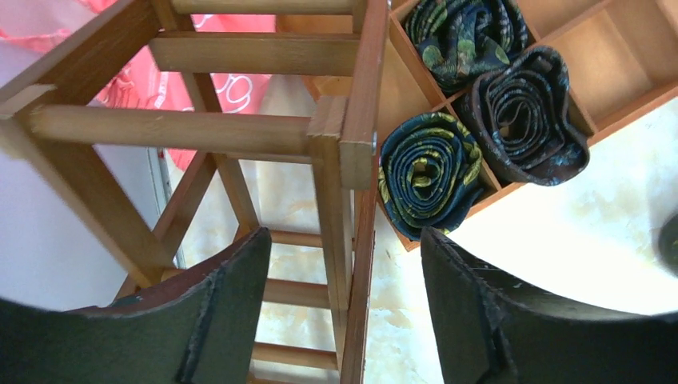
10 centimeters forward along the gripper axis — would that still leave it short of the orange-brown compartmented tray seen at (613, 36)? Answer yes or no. yes
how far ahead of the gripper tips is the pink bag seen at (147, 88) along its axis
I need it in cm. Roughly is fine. approximately 18 centimeters
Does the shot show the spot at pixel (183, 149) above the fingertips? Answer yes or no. yes
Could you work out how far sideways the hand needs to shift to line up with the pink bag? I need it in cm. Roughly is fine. left: 17 centimeters
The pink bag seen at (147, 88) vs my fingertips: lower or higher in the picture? higher
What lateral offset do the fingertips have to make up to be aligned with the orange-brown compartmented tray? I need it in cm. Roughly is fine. right: 23 centimeters
